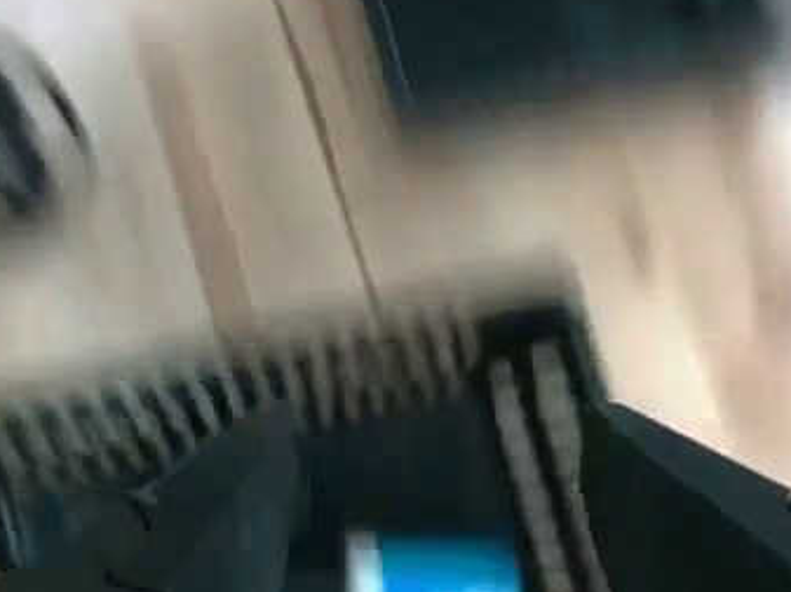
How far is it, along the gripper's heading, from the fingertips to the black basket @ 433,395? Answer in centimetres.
About 9.7 cm along the axis.
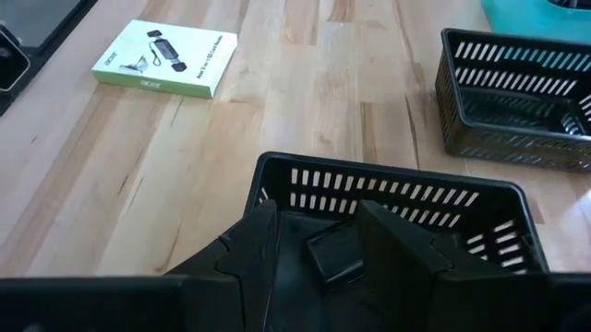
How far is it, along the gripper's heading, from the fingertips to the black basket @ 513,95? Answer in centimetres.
About 19.4 cm along the axis.
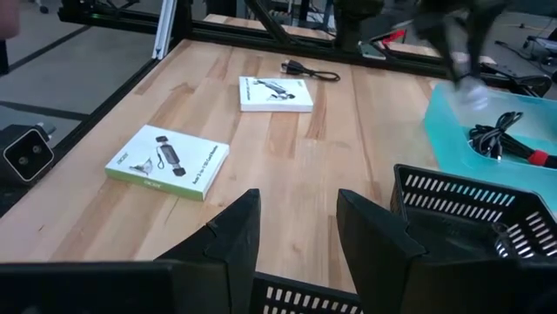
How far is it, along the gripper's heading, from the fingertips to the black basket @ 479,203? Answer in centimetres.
About 17.8 cm along the axis.
